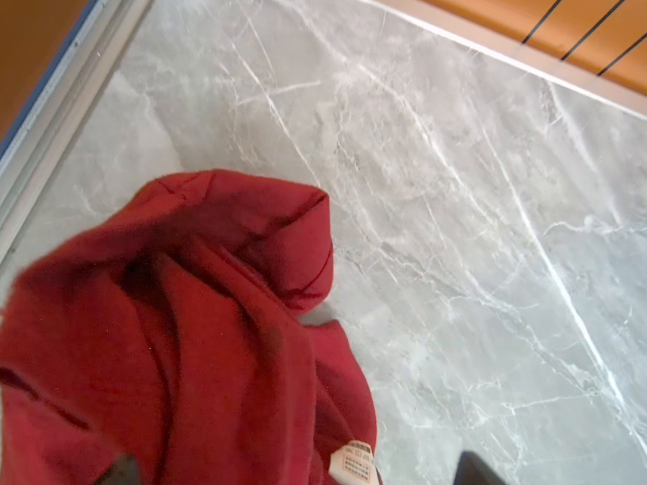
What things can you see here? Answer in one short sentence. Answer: There is a crumpled red cloth with a white label on a grey marbled surface, with orange panels at the edges.
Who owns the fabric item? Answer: The photo can't tell.
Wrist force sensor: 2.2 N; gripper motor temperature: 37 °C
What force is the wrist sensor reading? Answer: 2.2 N
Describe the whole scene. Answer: A crumpled piece of red fabric lies on a grey surface with white marble-like veins, and a small white tag sticks out from it. Orange areas with pale borders show in the upper corners. Two dark, blurry tips, likely the gripper's, show at the bottom edge.
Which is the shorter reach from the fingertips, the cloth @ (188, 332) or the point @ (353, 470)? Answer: the cloth
